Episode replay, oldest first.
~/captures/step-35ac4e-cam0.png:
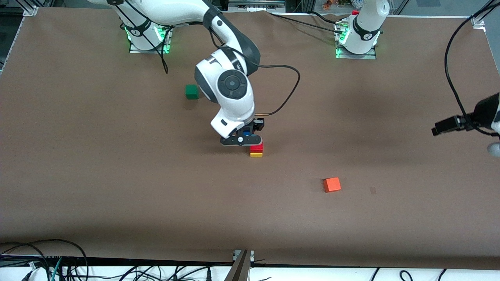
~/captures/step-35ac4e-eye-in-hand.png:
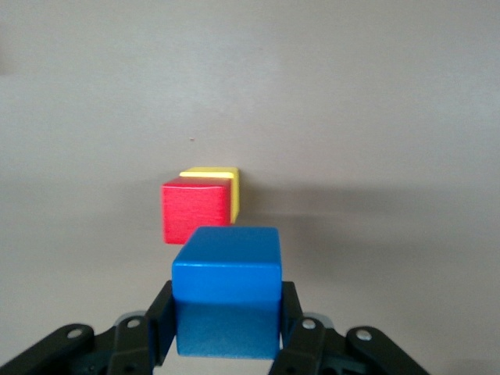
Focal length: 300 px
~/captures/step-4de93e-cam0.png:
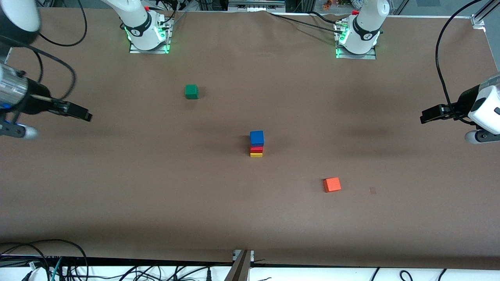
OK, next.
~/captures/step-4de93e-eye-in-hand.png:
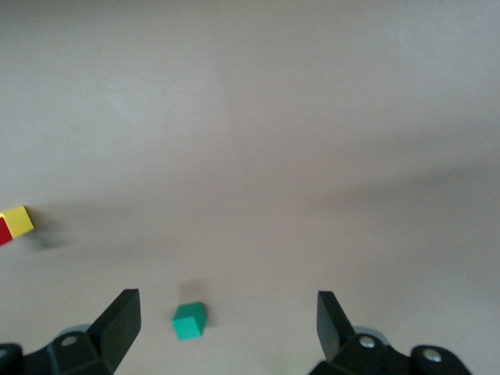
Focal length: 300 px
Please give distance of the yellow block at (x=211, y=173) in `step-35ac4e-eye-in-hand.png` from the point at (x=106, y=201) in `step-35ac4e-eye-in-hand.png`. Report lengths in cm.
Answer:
Approximately 13.6 cm.
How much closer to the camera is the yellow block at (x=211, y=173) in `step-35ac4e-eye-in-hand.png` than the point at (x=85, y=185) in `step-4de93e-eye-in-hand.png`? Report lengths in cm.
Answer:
28.7 cm.
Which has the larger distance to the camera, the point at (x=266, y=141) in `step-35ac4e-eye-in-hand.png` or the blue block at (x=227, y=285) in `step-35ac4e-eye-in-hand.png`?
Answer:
The point at (x=266, y=141) in `step-35ac4e-eye-in-hand.png`.
